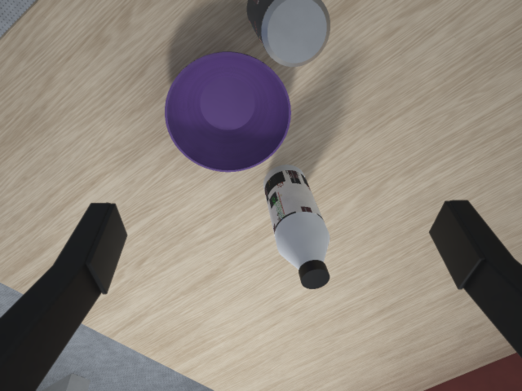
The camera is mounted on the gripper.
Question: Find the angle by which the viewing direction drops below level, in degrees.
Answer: About 54 deg

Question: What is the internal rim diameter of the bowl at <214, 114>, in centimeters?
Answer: About 13.5 centimeters

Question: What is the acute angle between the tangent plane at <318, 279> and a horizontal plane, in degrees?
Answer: About 0 deg

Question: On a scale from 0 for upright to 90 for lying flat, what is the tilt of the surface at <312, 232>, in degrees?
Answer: About 26 deg

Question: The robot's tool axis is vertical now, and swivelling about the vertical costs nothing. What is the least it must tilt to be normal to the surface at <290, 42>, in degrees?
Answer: About 0 deg

